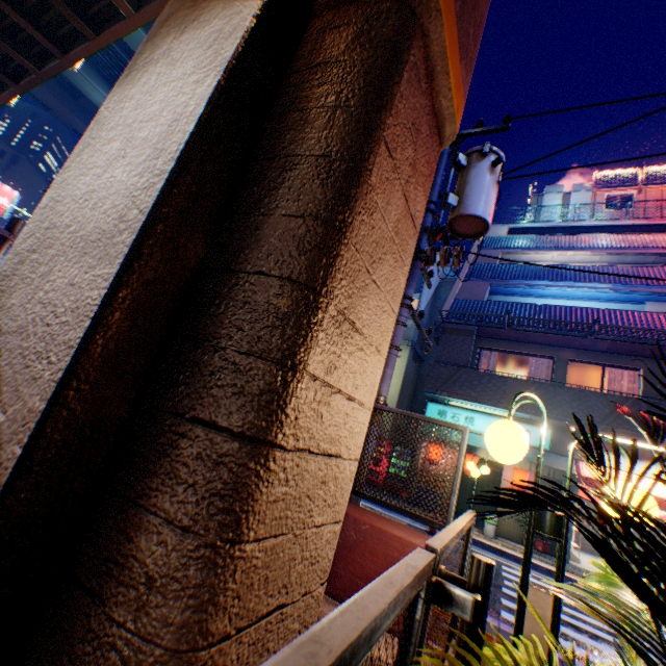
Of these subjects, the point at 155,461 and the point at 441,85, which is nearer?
the point at 155,461

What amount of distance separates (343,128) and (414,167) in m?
0.91

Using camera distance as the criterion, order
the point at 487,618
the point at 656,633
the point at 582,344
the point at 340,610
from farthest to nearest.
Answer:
the point at 582,344 → the point at 487,618 → the point at 656,633 → the point at 340,610

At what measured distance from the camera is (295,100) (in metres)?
2.23

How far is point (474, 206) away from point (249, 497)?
6315mm

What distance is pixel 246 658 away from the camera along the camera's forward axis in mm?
1564

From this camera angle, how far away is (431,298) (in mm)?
19609

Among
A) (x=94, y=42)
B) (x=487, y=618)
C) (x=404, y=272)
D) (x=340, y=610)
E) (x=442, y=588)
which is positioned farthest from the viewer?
(x=94, y=42)

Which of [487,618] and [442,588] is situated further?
[487,618]

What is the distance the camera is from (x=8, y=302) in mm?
2037

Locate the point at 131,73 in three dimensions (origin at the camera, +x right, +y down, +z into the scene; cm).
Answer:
(-167, -215, 276)

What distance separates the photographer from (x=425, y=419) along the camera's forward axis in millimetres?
4152

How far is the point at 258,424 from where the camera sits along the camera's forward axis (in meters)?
1.53

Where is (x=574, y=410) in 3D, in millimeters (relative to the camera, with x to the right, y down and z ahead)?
(7913, 2535, 10891)

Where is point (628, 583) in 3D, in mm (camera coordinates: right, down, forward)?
(1175, 997, 1326)

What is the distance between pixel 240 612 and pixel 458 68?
4.18 meters

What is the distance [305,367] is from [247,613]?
115 centimetres

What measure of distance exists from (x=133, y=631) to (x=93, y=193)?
2.34m

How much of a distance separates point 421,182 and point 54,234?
2742mm

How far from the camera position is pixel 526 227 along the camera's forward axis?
2038 centimetres

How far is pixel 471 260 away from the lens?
18.0 m

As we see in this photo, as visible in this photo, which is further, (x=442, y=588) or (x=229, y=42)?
(x=229, y=42)

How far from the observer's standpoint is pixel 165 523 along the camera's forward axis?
1425 millimetres
